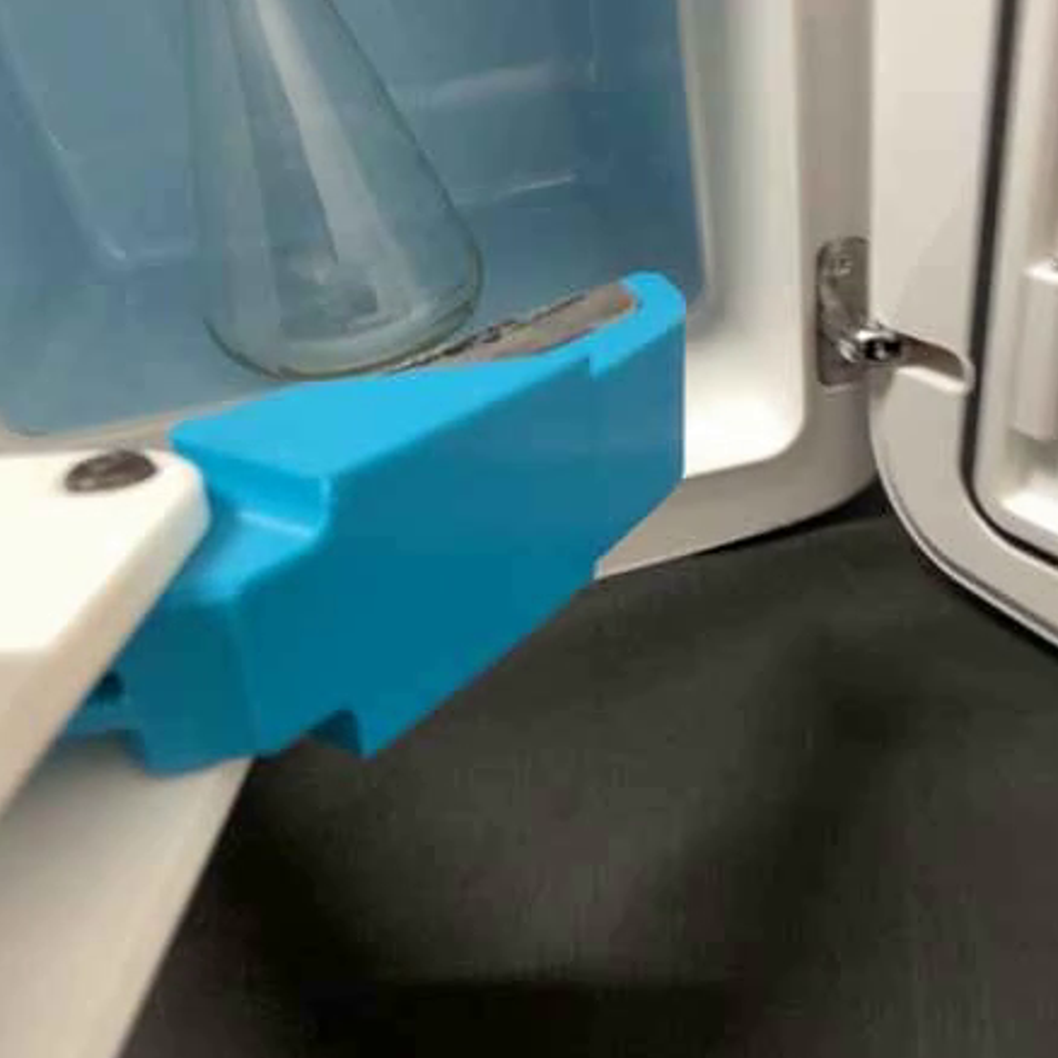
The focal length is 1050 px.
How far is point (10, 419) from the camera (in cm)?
29.3
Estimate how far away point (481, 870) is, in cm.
20.9
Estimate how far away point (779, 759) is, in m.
0.22
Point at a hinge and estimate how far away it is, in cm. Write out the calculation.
Pixel: (853, 341)
Endpoints: (858, 237), (865, 367)
Span in pixels = √((865 − 858)² + (367 − 237)²) = 130 px
Real span ≈ 2.7 cm
Depth = focal length × real span ÷ span in pixels = 1050 × 2.7 ÷ 130 = 21.8 cm
